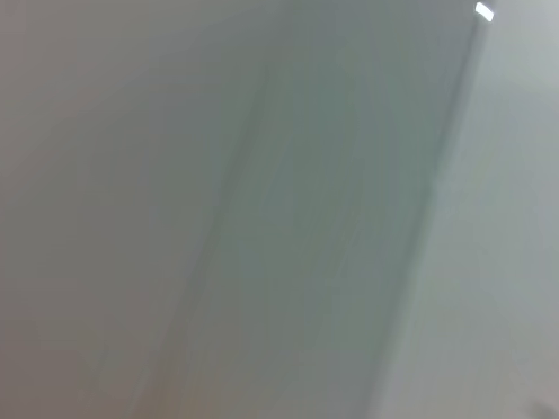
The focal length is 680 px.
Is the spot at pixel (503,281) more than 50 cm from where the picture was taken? yep
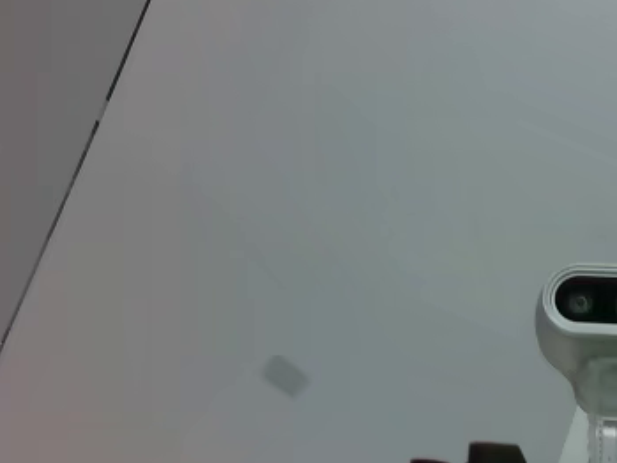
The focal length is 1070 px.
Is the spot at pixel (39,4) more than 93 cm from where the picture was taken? nope
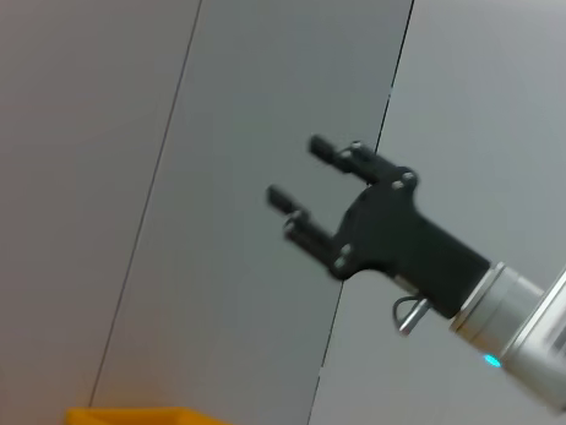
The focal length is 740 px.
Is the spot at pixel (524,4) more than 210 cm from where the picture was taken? nope
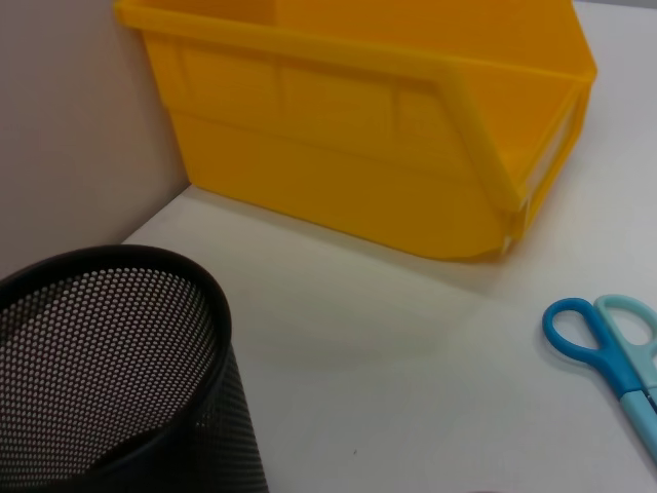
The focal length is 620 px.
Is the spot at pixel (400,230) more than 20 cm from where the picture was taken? yep
